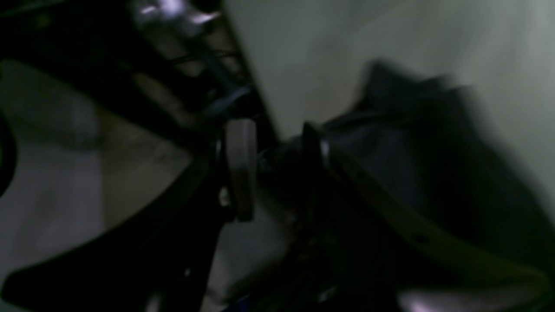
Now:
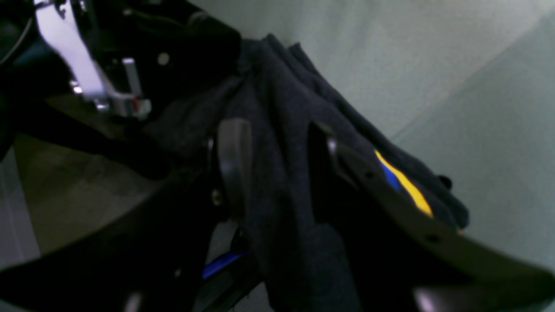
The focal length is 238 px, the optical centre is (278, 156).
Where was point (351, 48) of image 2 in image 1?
[520, 101]
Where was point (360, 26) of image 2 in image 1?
[536, 74]
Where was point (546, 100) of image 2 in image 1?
out of view
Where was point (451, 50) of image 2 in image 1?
out of view
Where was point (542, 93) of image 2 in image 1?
out of view
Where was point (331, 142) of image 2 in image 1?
on the gripper
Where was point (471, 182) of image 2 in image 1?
out of view
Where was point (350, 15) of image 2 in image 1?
[522, 58]
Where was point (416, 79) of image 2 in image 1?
out of view
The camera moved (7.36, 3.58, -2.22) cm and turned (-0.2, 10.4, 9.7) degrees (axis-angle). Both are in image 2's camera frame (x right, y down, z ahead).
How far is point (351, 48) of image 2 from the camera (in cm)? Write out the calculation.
Same point in image 1: (520, 101)
Lens distortion: small
With the camera's turn undone = (520, 101) rotated by (0.2, -10.4, -9.7) degrees = (435, 77)
Disparity in x = 435 - 351 = 84 px
Pixels from centre = 435 - 278 = 157 px
Depth = (focal length * move right - pixels from centre * move ahead) / disparity = (238 * 7.36 - 157 * (-2.22)) / 84 = (1751.68 - (-348.54)) / 84 = 2100.22 / 84 = 25.0 cm
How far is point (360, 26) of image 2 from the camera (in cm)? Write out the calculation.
Same point in image 1: (536, 74)
Lens distortion: too large to triangulate
Depth ~ 24.6 cm
